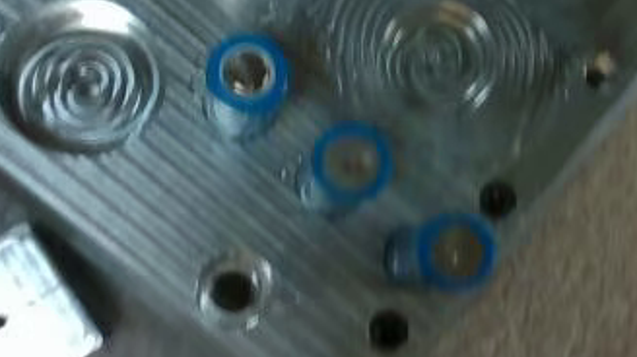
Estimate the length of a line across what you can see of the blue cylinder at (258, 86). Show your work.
True size ≈ 1.8 cm
Edge pixels: (206, 86), (288, 86)
Size in pixels = 288 - 206 = 82 px
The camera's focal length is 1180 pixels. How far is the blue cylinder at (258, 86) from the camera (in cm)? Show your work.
Distance from the camera = focal length · true size / size in pixels = 1180 · 1.8 / 82 = 25.9 cm
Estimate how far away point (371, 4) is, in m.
0.31
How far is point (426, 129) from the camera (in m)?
0.31
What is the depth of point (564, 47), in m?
0.33
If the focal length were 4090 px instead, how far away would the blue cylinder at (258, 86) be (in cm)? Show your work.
Distance from the camera = focal length · true size / size in pixels = 4090 · 1.8 / 82 = 89.8 cm
